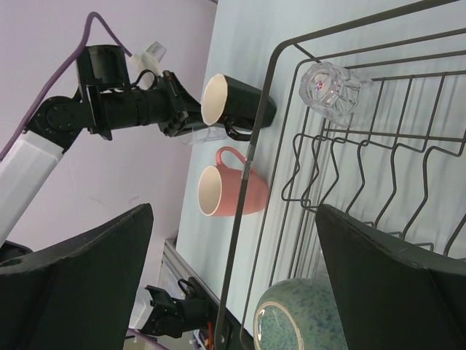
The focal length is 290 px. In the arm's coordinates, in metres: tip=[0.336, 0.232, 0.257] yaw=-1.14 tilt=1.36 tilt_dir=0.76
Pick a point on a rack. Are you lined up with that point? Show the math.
Rack: at (392, 168)
Going straight down, the gripper lands at: (438, 230)
Offset right in the picture: about -0.031 m
Offset up in the picture: about 0.071 m
Picture right, in the arm's axes = (cos(yaw), sin(yaw)) = (cos(-1.14), sin(-1.14)) = (0.418, -0.909)
Picture up, in the arm's axes = (-sin(yaw), cos(yaw)) = (0.909, 0.418)
Move = offset right * picture right + offset up * picture up = -0.031 * (0.418, -0.909) + 0.071 * (0.909, 0.418) = (0.052, 0.058) m
Target = tip + move = (0.336, 0.232) + (0.052, 0.058) = (0.388, 0.290) m
Length of the move = sqrt(0.052^2 + 0.058^2) = 0.078 m
Lined up (within 0.02 m)? 0.078 >= 0.02, so no
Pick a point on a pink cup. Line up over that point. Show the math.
Pink cup: at (220, 202)
Going straight down, the gripper lands at: (438, 230)
Offset right in the picture: about -0.243 m
Offset up in the picture: about 0.060 m
Picture right, in the arm's axes = (cos(yaw), sin(yaw)) = (cos(-1.14), sin(-1.14)) = (0.418, -0.909)
Picture up, in the arm's axes = (-sin(yaw), cos(yaw)) = (0.909, 0.418)
Move = offset right * picture right + offset up * picture up = -0.243 * (0.418, -0.909) + 0.060 * (0.909, 0.418) = (-0.047, 0.246) m
Target = tip + move = (0.336, 0.232) + (-0.047, 0.246) = (0.289, 0.478) m
Length of the move = sqrt((-0.047)^2 + 0.246^2) = 0.250 m
Lined up before the move (within 0.02 m)? 0.250 >= 0.02, so no
